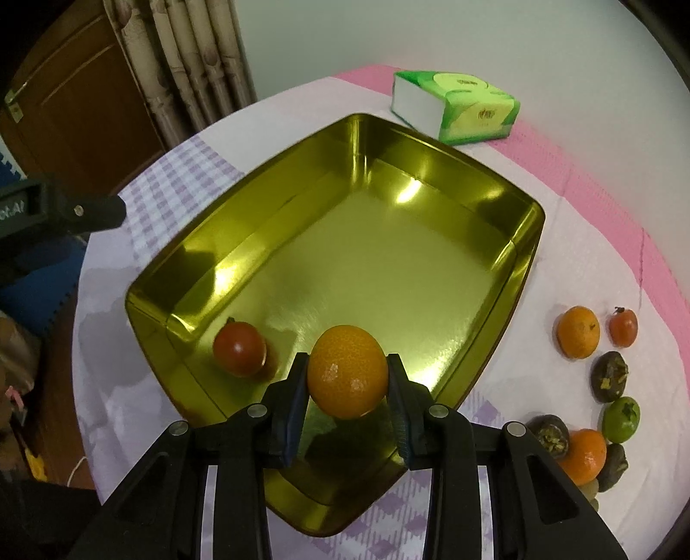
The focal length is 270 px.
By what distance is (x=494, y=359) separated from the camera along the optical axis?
5.86 inches

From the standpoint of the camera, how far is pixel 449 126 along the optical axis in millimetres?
218

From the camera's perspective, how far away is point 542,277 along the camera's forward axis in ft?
0.568

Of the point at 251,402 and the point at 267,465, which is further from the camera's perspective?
the point at 251,402

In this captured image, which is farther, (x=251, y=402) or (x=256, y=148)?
(x=256, y=148)

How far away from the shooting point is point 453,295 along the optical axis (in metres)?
0.168

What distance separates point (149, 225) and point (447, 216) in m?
0.286

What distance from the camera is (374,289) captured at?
172 mm

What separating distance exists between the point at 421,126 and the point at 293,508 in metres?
0.342

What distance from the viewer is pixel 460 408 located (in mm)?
137

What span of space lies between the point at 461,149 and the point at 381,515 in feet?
1.103

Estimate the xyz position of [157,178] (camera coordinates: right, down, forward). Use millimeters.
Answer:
(-239, -144, 250)

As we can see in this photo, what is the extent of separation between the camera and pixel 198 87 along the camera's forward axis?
0.634m

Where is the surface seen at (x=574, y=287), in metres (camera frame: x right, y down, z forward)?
(0.199, -0.004, 0.168)

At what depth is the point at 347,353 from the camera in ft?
0.320

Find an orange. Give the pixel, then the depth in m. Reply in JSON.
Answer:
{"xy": [347, 371], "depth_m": 0.094}

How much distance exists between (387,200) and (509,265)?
0.111 meters

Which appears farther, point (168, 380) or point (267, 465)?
point (168, 380)
